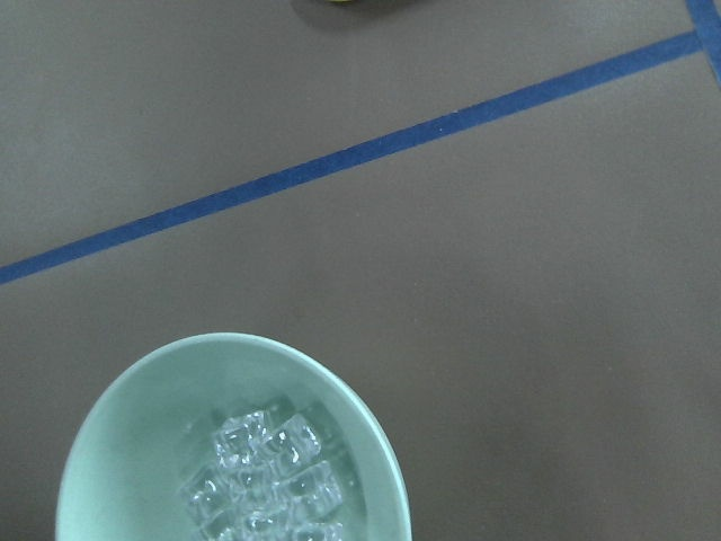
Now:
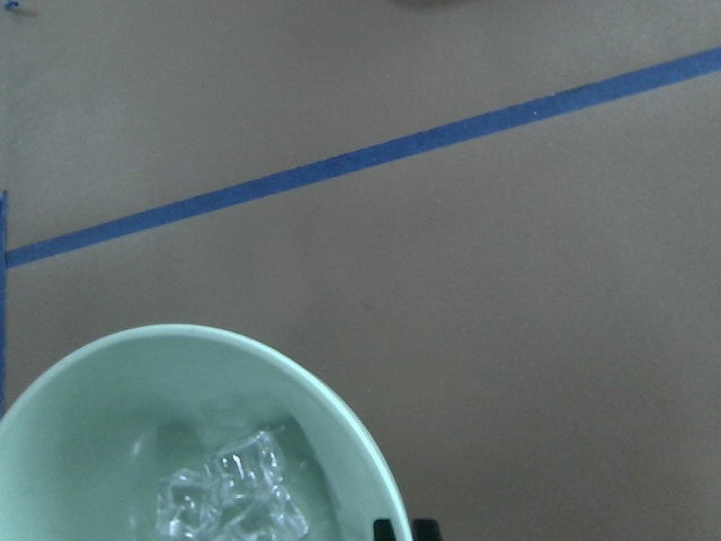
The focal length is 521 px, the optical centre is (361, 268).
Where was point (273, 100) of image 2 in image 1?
[207, 125]
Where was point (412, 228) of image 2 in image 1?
[336, 240]
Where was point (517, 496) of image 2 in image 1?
[433, 476]
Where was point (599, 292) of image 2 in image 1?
[499, 292]
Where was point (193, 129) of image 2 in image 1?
[135, 154]
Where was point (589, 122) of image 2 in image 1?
[488, 136]
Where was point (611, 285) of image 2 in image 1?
[509, 286]
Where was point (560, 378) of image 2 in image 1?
[467, 370]
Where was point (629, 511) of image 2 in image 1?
[527, 484]
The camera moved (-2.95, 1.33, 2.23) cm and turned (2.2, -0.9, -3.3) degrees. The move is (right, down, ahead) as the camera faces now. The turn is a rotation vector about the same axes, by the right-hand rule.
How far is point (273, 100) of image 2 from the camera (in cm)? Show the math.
Same point in image 1: (207, 125)
Lens distortion: small
Corrected for the turn = (207, 125) rotated by (-2.2, 0.9, 3.3) degrees = (225, 139)
Shift in x = 225 - 273 = -48 px
Pixels from centre = 225 - 361 = -136 px
Depth = (focal length * move right - pixels from centre * move ahead) / shift = (521 * (-2.95) - (-136) * 2.23) / (-48) = (-1536.95 - (-303.28)) / (-48) = -1233.67 / (-48) = 25.7 cm
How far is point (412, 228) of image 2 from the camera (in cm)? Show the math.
Same point in image 1: (336, 240)
Lens distortion: small
Corrected for the turn = (336, 240) rotated by (-2.2, 0.9, 3.3) degrees = (345, 259)
Shift in x = 345 - 412 = -67 px
Pixels from centre = 345 - 361 = -16 px
Depth = (focal length * move right - pixels from centre * move ahead) / shift = (521 * (-2.95) - (-16) * 2.23) / (-67) = (-1536.95 - (-35.68)) / (-67) = -1501.27 / (-67) = 22.4 cm
